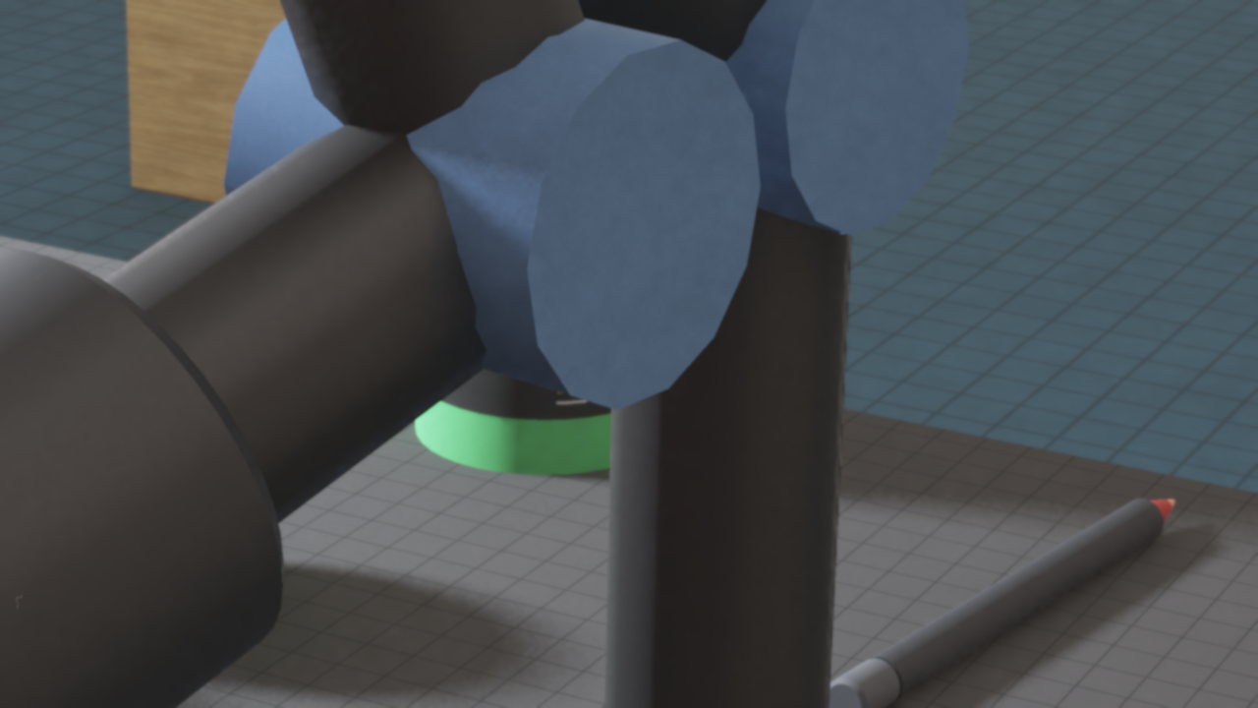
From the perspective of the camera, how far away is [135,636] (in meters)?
0.417

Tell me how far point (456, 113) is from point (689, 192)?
0.037 metres

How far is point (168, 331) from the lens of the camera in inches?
17.23

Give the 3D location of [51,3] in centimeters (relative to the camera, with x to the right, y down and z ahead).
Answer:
(-72.6, -44.0, 422.5)

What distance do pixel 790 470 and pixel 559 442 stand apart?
0.285 m

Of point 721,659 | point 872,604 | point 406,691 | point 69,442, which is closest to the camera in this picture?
point 69,442

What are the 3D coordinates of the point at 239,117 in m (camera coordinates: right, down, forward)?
(-0.056, -0.034, 0.482)

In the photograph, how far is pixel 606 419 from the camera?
85.9 centimetres

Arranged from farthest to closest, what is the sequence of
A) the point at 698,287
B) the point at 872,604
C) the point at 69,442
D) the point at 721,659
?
the point at 872,604 → the point at 721,659 → the point at 698,287 → the point at 69,442

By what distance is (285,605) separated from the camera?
78.0cm

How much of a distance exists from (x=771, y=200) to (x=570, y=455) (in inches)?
12.48

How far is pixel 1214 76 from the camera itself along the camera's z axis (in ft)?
13.212

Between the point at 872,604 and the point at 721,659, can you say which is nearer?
the point at 721,659

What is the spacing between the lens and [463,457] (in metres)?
0.864

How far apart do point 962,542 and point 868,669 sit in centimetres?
10.1

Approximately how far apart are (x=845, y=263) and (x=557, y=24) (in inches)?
4.72

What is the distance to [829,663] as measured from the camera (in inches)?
23.76

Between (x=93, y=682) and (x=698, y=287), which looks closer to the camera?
(x=93, y=682)

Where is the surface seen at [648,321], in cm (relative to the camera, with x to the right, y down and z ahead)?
(0.3, -0.5, 47.7)

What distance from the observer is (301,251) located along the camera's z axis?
0.449 meters

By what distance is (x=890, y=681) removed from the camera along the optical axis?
73.1cm

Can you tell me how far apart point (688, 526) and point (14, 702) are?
192mm
